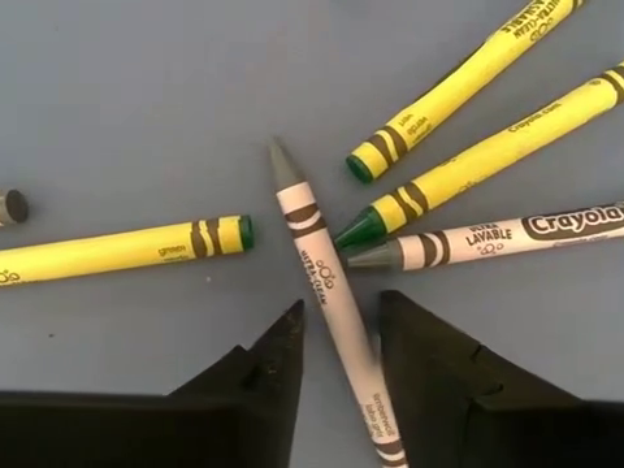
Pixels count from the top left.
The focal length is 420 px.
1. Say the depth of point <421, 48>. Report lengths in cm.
10.8
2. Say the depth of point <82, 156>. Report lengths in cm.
9.9
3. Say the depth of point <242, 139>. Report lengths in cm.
10.3
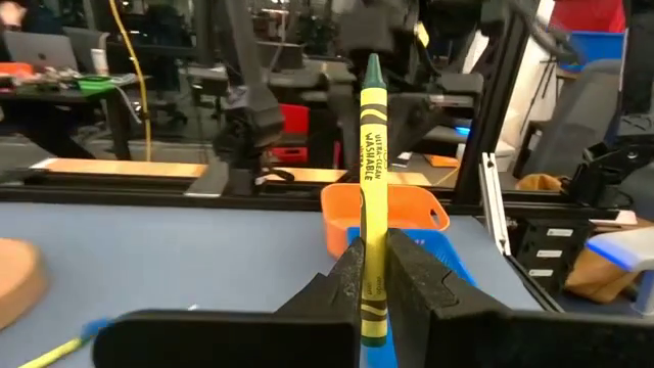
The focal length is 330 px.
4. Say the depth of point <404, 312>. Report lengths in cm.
7.0
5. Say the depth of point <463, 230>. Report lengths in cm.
49.3
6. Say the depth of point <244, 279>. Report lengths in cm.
36.7
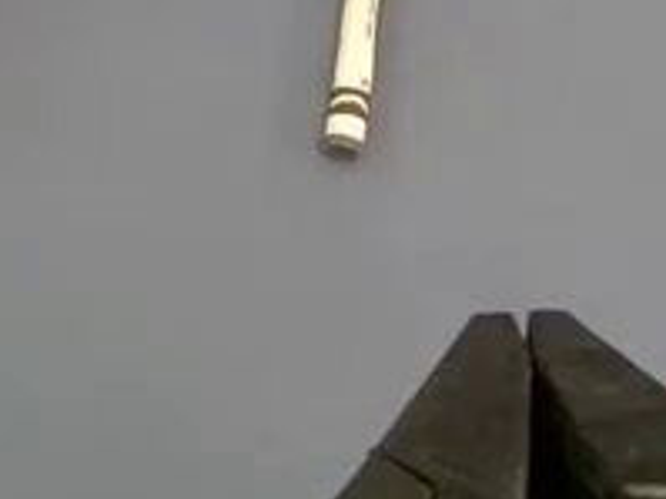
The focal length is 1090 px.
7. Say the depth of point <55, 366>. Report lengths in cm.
22.7
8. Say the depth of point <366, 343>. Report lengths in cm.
23.2
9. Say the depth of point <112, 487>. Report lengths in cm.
22.2
